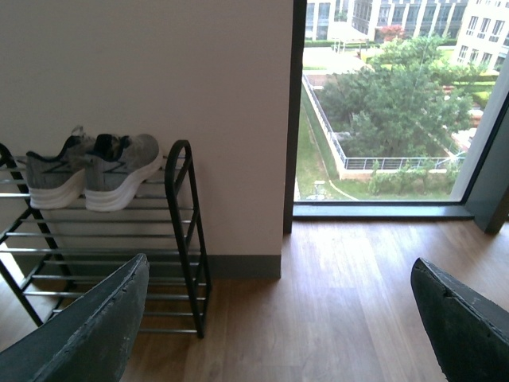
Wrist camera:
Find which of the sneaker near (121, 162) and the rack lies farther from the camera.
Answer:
The rack.
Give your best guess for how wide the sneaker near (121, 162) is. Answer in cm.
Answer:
12.7 cm.
